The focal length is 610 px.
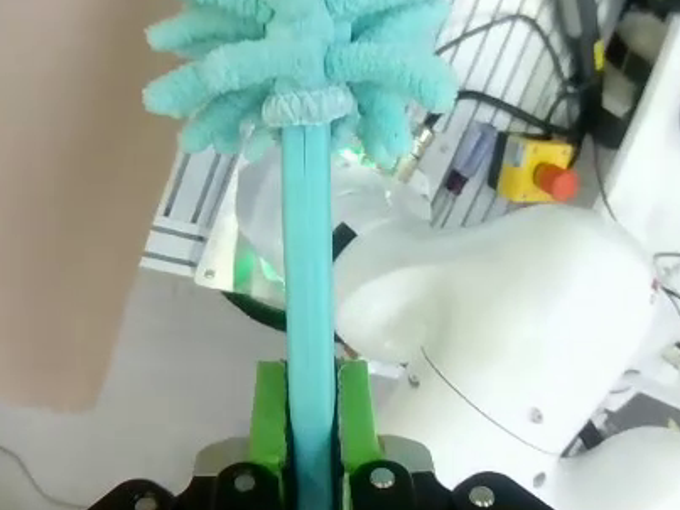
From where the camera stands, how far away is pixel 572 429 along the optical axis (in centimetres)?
32.7

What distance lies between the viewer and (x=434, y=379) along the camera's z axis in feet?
1.159

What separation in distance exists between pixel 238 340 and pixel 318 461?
1499mm

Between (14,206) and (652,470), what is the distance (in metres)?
0.440

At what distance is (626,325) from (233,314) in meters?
1.311

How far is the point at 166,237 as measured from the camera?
1.968 feet

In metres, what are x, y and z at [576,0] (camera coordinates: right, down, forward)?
(0.283, -0.298, 0.649)

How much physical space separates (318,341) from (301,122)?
44mm

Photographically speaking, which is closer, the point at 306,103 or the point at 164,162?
the point at 306,103

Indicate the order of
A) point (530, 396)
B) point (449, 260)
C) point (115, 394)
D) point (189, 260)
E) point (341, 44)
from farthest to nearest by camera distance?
point (115, 394)
point (189, 260)
point (449, 260)
point (530, 396)
point (341, 44)

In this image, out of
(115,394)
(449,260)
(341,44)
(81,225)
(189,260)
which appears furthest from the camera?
(115,394)

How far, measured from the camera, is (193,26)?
0.362ft

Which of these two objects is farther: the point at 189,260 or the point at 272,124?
the point at 189,260

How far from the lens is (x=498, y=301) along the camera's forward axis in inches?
12.83

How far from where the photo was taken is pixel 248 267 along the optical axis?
25.24 inches

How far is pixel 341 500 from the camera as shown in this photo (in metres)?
0.119

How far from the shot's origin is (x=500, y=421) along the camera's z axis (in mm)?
324

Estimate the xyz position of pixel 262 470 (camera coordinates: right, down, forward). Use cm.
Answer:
(-1.4, 4.0, 10.8)

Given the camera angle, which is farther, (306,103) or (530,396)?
(530,396)

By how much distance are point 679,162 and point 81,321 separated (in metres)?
0.737

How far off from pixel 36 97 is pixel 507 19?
1.696 ft

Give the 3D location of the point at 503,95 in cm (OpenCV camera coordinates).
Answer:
(19.5, -18.8, 69.5)

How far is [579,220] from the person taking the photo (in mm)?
311
